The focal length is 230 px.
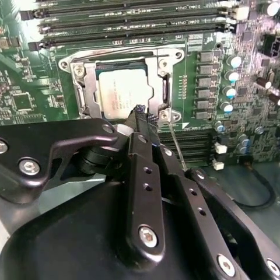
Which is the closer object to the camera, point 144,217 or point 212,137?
point 144,217

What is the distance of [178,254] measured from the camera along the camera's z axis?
0.07m

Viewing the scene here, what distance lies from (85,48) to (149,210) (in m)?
0.15

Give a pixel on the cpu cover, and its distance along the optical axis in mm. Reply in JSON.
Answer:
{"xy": [87, 87], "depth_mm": 192}

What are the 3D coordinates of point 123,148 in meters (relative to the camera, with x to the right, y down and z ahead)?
(-0.008, 0.004, 0.114)

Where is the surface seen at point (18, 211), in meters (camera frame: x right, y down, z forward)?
(-0.036, 0.021, 0.066)

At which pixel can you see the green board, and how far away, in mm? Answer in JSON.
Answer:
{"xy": [13, 76], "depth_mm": 189}

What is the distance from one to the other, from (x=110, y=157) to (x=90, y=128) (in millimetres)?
17

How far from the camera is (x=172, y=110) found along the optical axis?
8.47 inches

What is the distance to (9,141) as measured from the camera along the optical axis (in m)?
0.07

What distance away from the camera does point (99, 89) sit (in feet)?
0.63

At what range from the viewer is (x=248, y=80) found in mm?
206

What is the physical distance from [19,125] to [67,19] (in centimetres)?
12.0

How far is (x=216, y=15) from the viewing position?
173 millimetres

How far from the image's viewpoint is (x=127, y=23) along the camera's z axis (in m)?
0.17

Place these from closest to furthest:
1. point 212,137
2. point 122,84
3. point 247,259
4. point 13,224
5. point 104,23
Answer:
point 13,224, point 247,259, point 104,23, point 122,84, point 212,137

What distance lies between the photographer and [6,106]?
0.20 meters

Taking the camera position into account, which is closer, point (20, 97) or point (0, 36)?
point (0, 36)

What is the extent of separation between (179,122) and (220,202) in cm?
12.8

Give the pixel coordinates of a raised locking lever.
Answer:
(178, 150)
